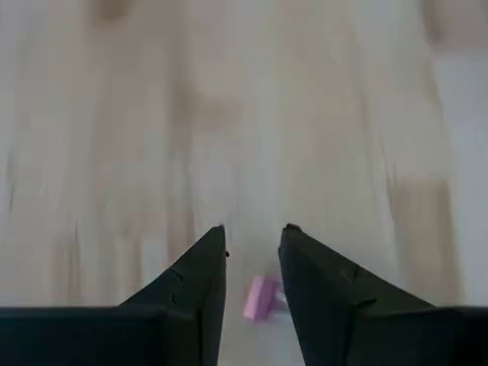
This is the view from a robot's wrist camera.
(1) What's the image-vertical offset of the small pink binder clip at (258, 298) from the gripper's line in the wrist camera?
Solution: down by 2 cm
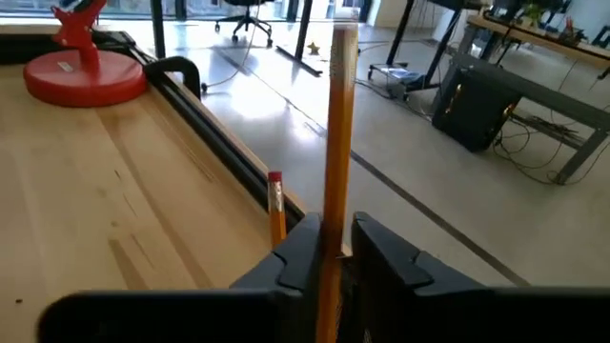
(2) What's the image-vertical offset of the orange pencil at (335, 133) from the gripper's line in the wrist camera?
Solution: up by 3 cm
